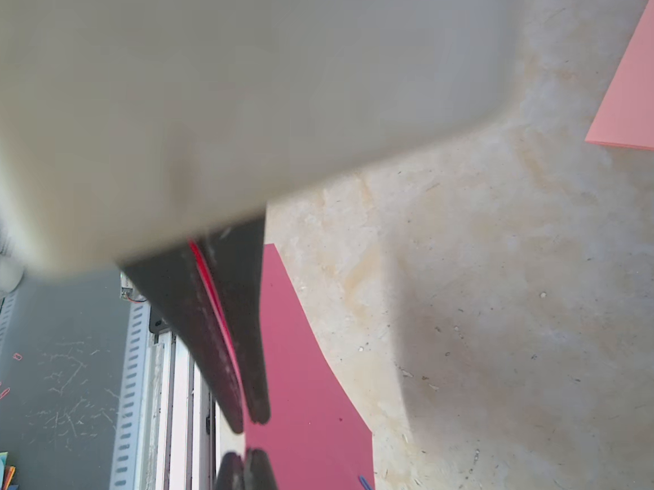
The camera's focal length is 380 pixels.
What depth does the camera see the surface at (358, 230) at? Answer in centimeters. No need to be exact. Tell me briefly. The surface at (358, 230) lies at roughly 40 cm from the camera.
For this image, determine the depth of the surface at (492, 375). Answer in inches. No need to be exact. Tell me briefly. The estimated depth of the surface at (492, 375) from the camera is 12 in.
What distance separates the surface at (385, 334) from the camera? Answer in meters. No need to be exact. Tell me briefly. From the viewpoint of this photo, the surface at (385, 334) is 0.35 m away.
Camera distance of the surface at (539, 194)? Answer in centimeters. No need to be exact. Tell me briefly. The surface at (539, 194) is at a depth of 36 cm.
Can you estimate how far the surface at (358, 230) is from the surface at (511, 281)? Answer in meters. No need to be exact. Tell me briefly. Taking depth into account, the surface at (511, 281) and the surface at (358, 230) are 0.14 m apart.
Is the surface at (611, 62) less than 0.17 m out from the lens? No
